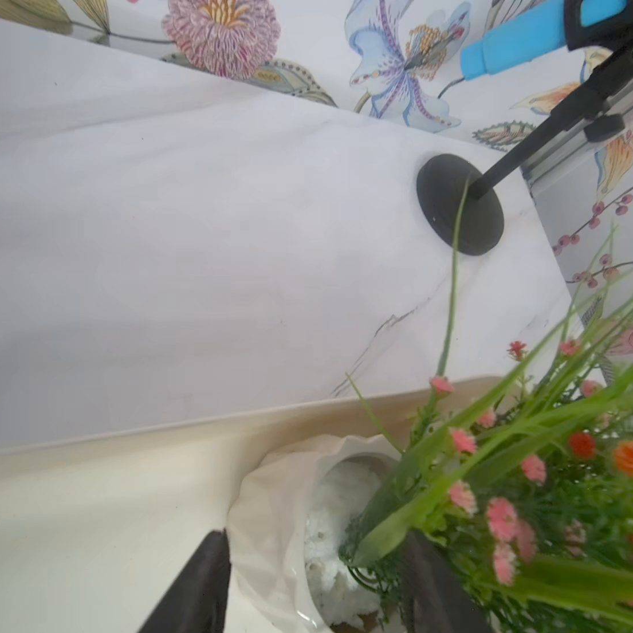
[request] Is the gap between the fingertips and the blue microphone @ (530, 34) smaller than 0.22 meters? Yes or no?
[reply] No
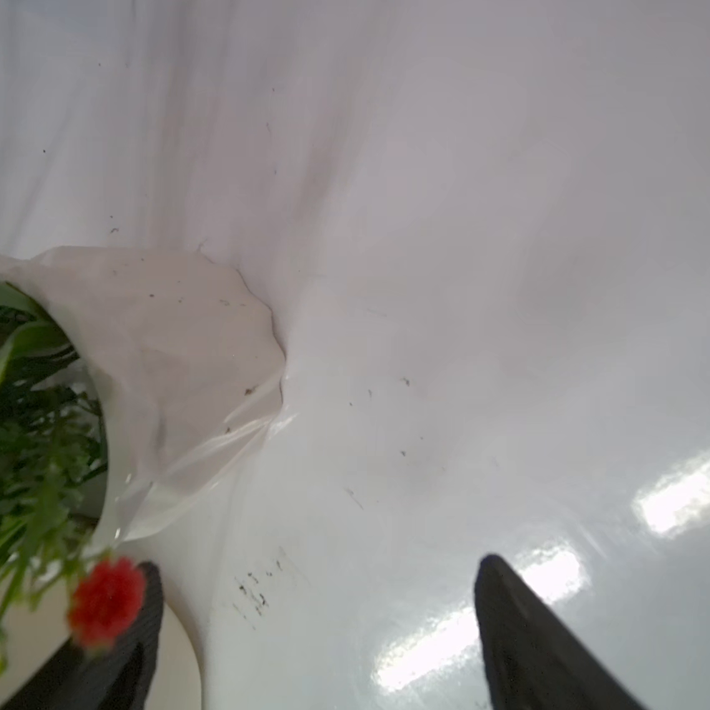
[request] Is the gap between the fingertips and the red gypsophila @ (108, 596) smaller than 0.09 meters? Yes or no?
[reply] Yes
